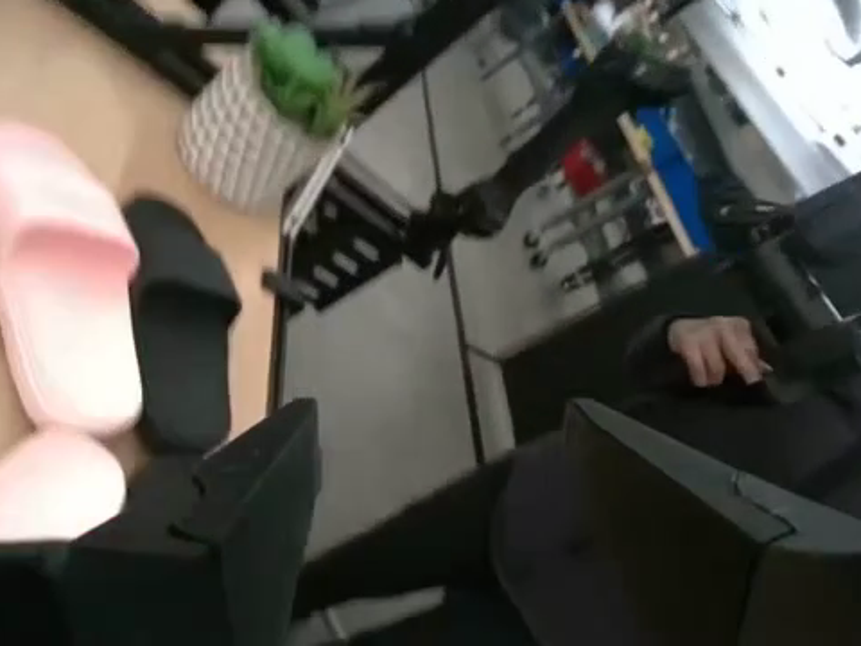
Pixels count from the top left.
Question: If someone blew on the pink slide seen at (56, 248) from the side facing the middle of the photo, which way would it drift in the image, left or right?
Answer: left

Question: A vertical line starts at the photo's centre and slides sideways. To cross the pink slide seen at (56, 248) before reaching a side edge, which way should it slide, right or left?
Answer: left

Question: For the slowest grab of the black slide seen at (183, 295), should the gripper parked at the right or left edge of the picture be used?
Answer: right

